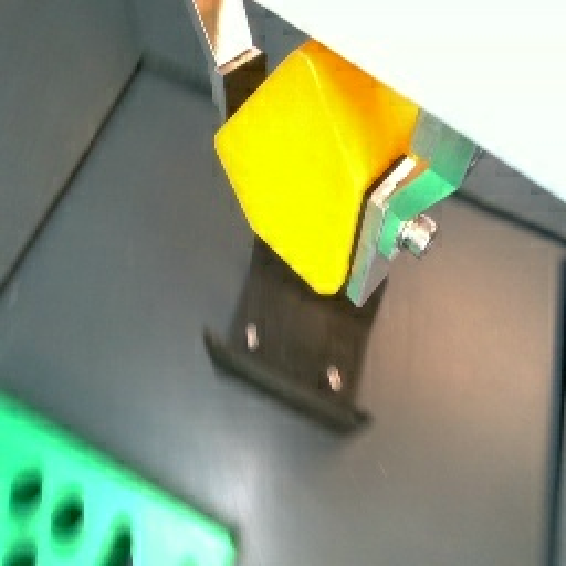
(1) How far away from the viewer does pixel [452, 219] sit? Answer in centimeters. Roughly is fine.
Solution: 36 centimeters
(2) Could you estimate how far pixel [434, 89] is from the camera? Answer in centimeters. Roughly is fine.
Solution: 7 centimeters
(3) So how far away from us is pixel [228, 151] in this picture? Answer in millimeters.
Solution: 145 millimeters
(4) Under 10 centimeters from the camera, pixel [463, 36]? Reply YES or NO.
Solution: YES
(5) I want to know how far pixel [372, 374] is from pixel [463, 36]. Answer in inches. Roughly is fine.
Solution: 10 inches
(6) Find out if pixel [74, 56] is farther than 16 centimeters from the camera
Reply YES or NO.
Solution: YES
